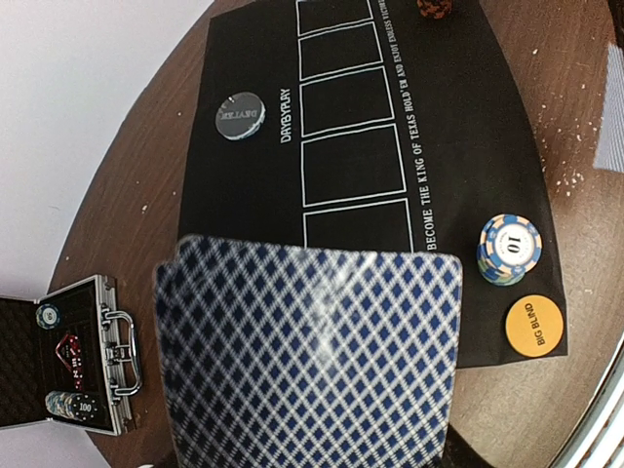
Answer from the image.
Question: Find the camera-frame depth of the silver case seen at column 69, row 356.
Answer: roughly 14.7 in

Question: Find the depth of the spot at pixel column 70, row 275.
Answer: roughly 16.7 in

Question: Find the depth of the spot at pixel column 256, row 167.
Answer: roughly 13.0 in

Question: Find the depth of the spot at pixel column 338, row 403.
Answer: roughly 2.2 in

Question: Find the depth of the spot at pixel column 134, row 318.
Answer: roughly 14.0 in

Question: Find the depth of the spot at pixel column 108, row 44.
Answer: roughly 14.4 in

